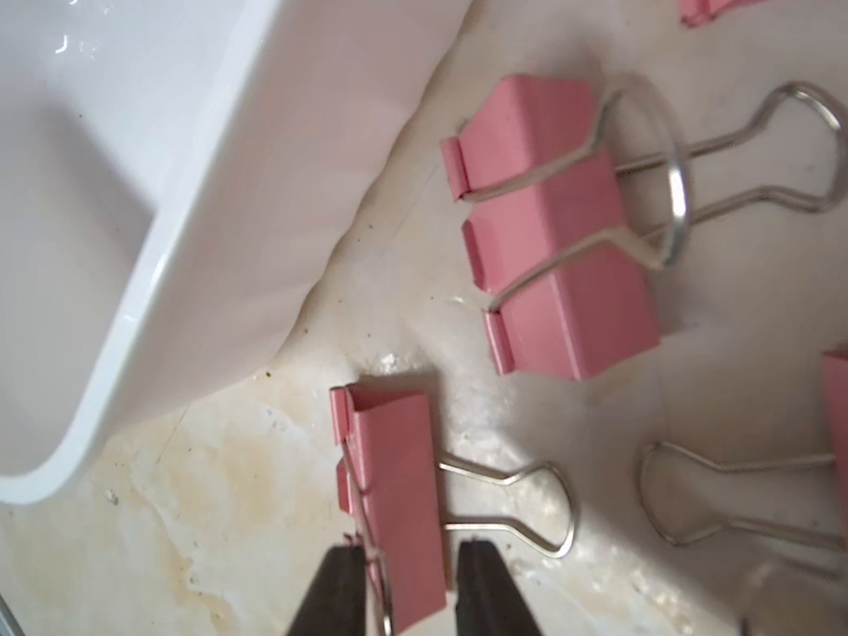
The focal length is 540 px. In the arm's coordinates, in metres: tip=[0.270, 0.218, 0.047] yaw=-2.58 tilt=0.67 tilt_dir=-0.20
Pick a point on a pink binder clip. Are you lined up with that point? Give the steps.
Pink binder clip: pixel (385, 472)
Going straight down, the gripper lands at: (488, 503)
Error right in the image ≈ -0.019 m
Error up in the image ≈ 0.008 m
Image right, in the arm's axes = (cos(yaw), sin(yaw)) = (cos(-2.58), sin(-2.58)) = (-0.846, -0.533)
Image up, in the arm's axes = (-sin(yaw), cos(yaw)) = (0.533, -0.846)
Move = error right × image right + error up × image up = -0.019 × (-0.846, -0.533) + 0.008 × (0.533, -0.846) = (0.020, 0.003) m
Target = tip + move = (0.270, 0.218) + (0.020, 0.003) = (0.290, 0.221) m
Distance to move = √(0.020² + 0.003²) = 0.02022 m
Lined up (within 0.02 m)? 0.02022 ≥ 0.02, so no
